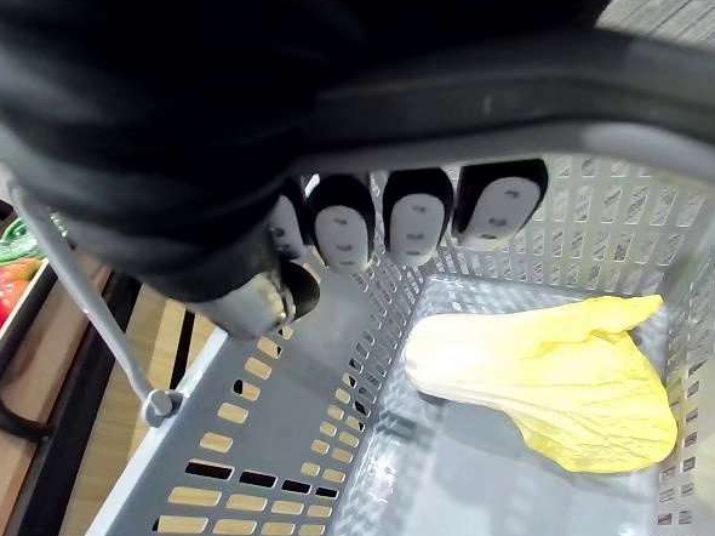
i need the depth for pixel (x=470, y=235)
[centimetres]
10.0 cm.

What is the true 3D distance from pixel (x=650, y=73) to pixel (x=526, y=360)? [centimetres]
24.3 cm.

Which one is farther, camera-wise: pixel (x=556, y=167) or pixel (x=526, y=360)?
Pixel (x=526, y=360).

